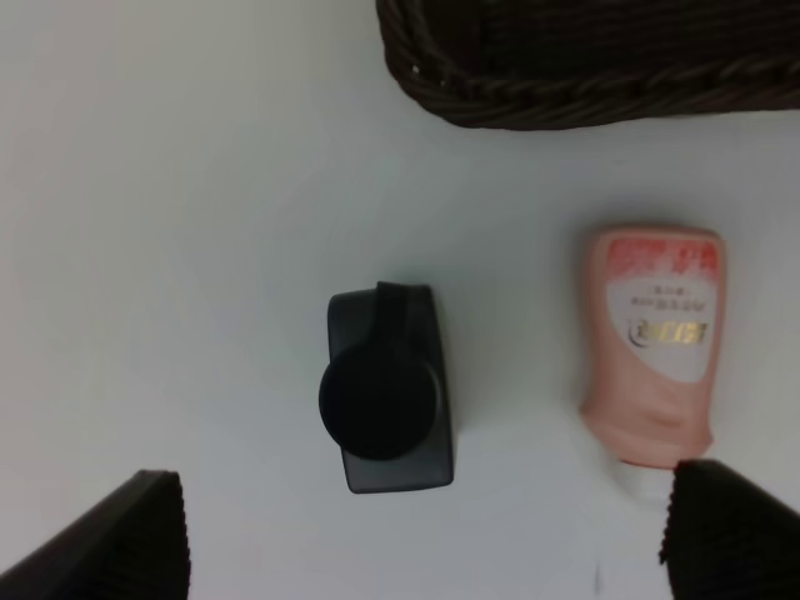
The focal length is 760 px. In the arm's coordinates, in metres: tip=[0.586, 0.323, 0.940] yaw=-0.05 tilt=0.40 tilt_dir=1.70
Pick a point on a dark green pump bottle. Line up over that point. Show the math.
Dark green pump bottle: at (388, 393)
Where the gripper would land: (439, 416)
Error right in the picture ≈ -0.014 m
Error up in the picture ≈ 0.006 m
Picture right, in the arm's axes = (cos(yaw), sin(yaw)) = (cos(-0.05), sin(-0.05)) = (0.999, -0.050)
Picture up, in the arm's axes = (-sin(yaw), cos(yaw)) = (0.050, 0.999)
Move = error right × picture right + error up × picture up = -0.014 × (0.999, -0.050) + 0.006 × (0.050, 0.999) = (-0.014, 0.007) m
Goal = tip + move = (0.586, 0.323) + (-0.014, 0.007) = (0.572, 0.330) m
Distance to move = √((-0.014)² + 0.007²) = 0.016 m
Lined up before moving (within 0.02 m)? 0.016 < 0.02, so yes
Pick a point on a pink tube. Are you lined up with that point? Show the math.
Pink tube: at (653, 339)
Where the gripper would land: (439, 416)
Error right in the picture ≈ 0.079 m
Error up in the picture ≈ 0.015 m
Picture right, in the arm's axes = (cos(yaw), sin(yaw)) = (cos(-0.05), sin(-0.05)) = (0.999, -0.050)
Picture up, in the arm's axes = (-sin(yaw), cos(yaw)) = (0.050, 0.999)
Move = error right × picture right + error up × picture up = 0.079 × (0.999, -0.050) + 0.015 × (0.050, 0.999) = (0.080, 0.011) m
Goal = tip + move = (0.586, 0.323) + (0.080, 0.011) = (0.666, 0.334) m
Distance to move = √(0.080² + 0.011²) = 0.081 m
Lined up (within 0.02 m)? 0.081 ≥ 0.02, so no
